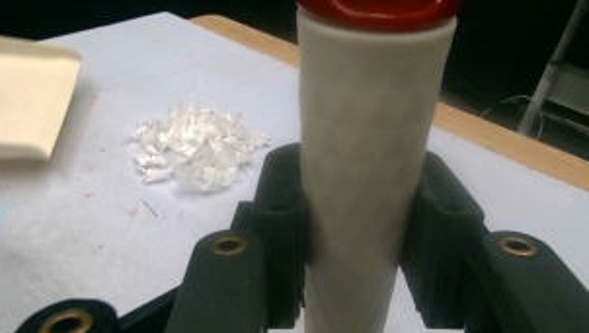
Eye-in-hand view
* **pixel (441, 261) observed depth (millimetres):** 76
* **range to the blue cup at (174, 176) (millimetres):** Not in the image
* **measured depth of the brush handle at (375, 129) (millimetres):** 71
